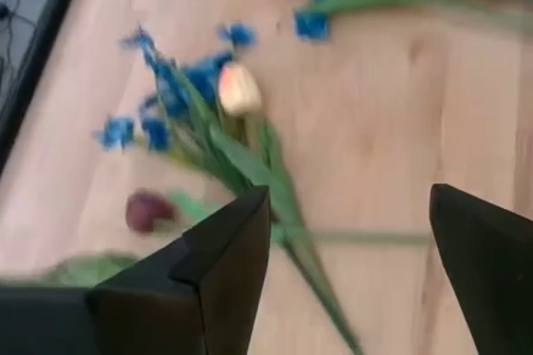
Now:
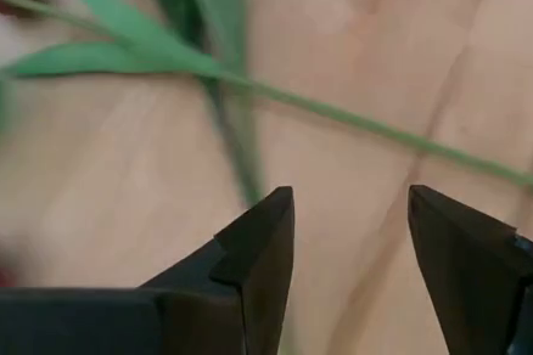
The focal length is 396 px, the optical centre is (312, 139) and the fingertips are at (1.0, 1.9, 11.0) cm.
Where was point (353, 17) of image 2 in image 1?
[358, 159]
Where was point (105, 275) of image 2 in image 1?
out of view
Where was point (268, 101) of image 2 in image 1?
[323, 245]
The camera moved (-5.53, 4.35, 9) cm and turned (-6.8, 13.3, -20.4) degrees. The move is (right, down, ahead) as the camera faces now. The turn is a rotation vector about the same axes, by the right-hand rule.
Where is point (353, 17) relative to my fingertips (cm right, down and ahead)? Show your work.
Match in image 1: (358, 159)
Lens distortion: small
Corrected for the turn = (358, 159) rotated by (6.8, -13.3, 20.4) degrees = (266, 111)
Shift in y = 111 - 17 = 94 px
Pixels from centre = 111 - 139 = -28 px
Depth = (focal length · move down - pixels from centre · move ahead) / shift = (396 · 4.35 - (-28) · 9) / 94 = (1722.6 - (-252)) / 94 = 1974.6 / 94 = 21.0 cm
Right of the camera = (x - centre x) · depth / focal length = (353 - 312) · 21.0 / 396 = 2.2 cm
Down from the camera = (y - centre y) · depth / focal length = (17 - 139) · 21.0 / 396 = -6.5 cm
Offset = (right, down, depth) - fingertips = (2.2, -6.5, 21.0) - (1.0, 1.9, 11.0) = (1.2, -8.4, 10.0) cm
Between the fingers? no
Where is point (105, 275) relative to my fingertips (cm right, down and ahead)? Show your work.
Match in image 1: out of view, so can't triangulate
Depth ≈ 17.1 cm
Right of the camera ≈ -9.1 cm
Down from the camera ≈ 5.9 cm
Offset = (right, down, depth) - fingertips = (-9.1, 5.9, 17.1) - (1.0, 1.9, 11.0) = (-10.1, 4.0, 6.1) cm
Between the fingers? no
